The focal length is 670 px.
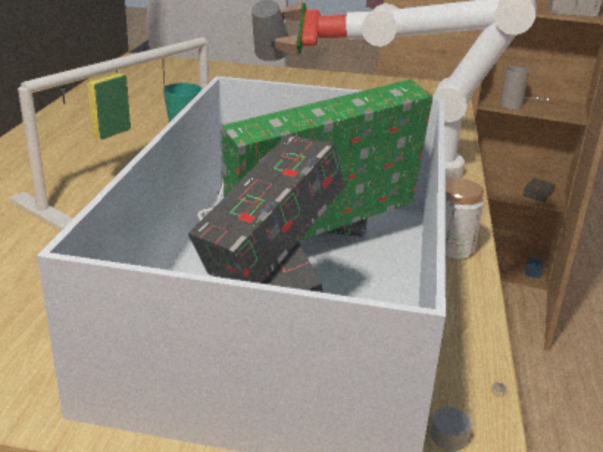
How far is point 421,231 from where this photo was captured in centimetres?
117.2

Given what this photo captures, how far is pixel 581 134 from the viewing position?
79.09 inches

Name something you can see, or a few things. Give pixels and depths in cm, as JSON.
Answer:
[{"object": "cylinder", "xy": [450, 429], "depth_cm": 76.4}, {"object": "jar", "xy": [462, 217], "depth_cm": 106.0}, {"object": "box", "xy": [268, 211], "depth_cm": 75.3}, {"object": "cup", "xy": [268, 30], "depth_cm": 131.6}]

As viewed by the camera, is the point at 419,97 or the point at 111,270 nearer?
the point at 111,270

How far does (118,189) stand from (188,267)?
0.258 meters

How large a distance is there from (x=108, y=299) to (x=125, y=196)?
0.654 feet

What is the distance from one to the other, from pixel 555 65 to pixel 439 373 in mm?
1471

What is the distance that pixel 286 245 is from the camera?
79.0 cm

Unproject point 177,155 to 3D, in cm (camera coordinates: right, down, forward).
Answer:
(-18.8, -10.7, 101.4)

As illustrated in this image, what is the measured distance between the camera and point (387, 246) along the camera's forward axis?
1126 mm

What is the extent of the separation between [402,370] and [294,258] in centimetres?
20.8

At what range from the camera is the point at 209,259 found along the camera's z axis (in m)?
0.773

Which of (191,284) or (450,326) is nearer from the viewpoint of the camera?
(191,284)

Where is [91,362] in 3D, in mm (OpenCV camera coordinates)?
(-224, 145, 731)

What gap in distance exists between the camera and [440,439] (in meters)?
0.768

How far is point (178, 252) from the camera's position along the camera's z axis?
1084 mm

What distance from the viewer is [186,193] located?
3.551 ft

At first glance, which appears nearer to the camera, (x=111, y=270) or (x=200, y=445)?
(x=111, y=270)
